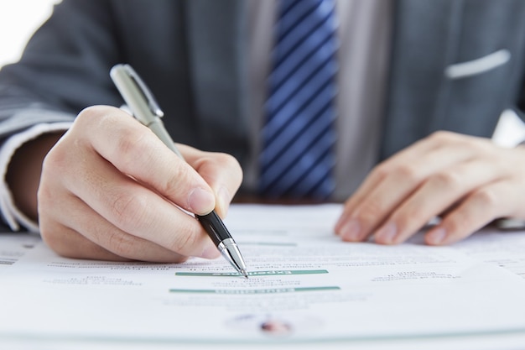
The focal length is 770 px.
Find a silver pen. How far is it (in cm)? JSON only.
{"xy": [155, 123], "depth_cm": 39.5}
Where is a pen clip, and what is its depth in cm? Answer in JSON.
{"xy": [143, 91], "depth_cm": 41.0}
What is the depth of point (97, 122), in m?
0.361
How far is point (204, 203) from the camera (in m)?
0.348
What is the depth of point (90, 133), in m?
0.362
